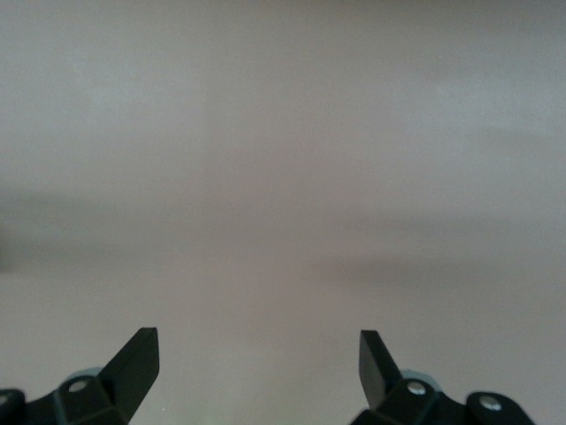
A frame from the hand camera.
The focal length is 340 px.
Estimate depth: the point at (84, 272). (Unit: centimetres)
I'd estimate 57.9 cm.

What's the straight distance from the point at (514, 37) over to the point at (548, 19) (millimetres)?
~53 mm

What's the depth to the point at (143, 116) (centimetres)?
About 52.6 cm.

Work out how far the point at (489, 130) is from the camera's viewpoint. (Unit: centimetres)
Looks like 54.4 cm.

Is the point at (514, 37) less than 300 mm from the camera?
No

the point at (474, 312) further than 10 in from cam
Yes

